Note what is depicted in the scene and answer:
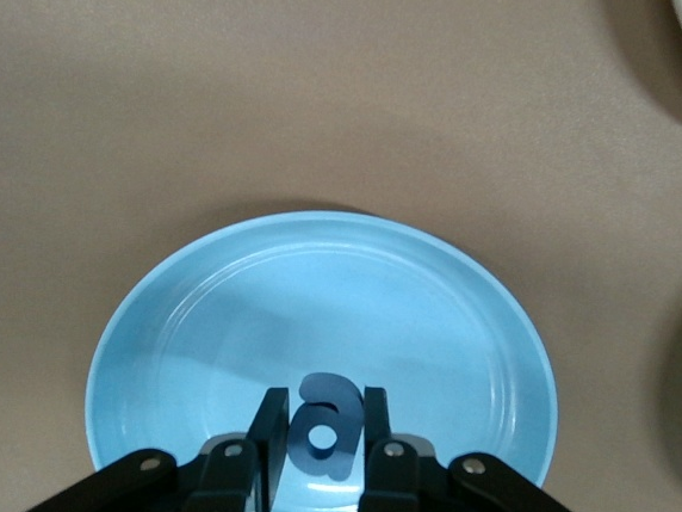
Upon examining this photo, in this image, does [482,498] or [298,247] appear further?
[298,247]

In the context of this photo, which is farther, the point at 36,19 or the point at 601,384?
the point at 601,384

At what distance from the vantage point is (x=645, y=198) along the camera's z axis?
0.626ft

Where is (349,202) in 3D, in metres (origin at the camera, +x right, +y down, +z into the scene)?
(0.004, -0.022, 0.192)

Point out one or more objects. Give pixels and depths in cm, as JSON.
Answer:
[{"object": "blue letter", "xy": [326, 426], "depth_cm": 16.2}, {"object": "glossy round blue plate", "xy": [184, 333], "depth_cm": 20.2}]

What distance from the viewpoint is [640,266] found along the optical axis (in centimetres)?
19.9

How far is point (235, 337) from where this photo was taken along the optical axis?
0.20 m

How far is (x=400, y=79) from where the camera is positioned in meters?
0.18

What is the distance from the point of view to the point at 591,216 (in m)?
0.19

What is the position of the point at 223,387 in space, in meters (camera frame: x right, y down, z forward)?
(-0.053, 0.060, 0.212)

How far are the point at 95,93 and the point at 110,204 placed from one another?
44 mm

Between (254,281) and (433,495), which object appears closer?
(433,495)

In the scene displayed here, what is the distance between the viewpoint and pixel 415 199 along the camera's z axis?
0.629 ft

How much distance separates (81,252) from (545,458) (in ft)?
0.71

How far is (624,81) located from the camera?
17.8 centimetres

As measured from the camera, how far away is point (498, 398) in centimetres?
20.7

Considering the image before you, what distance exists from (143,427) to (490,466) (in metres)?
0.16

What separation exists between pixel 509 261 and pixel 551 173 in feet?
0.13
